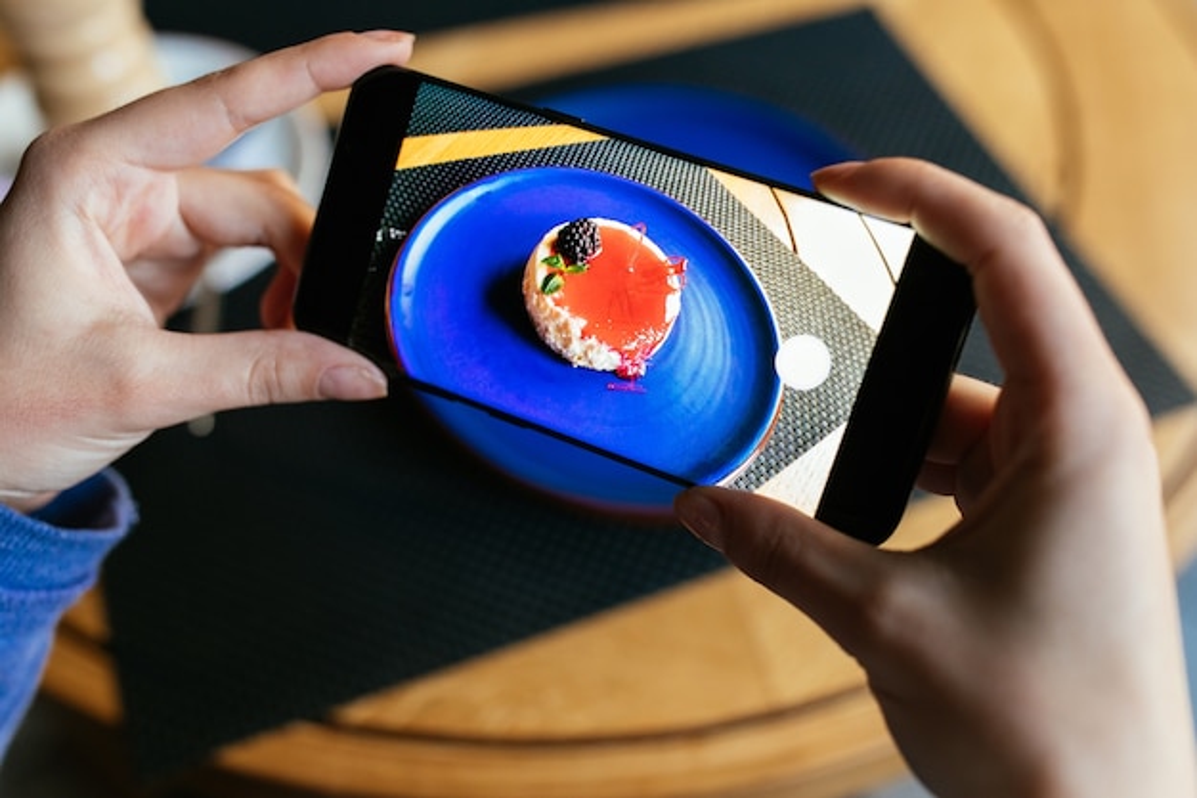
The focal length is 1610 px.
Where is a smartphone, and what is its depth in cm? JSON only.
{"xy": [633, 303], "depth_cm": 34.4}
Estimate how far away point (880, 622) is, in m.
0.292
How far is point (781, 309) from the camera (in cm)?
34.0
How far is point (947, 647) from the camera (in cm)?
28.8
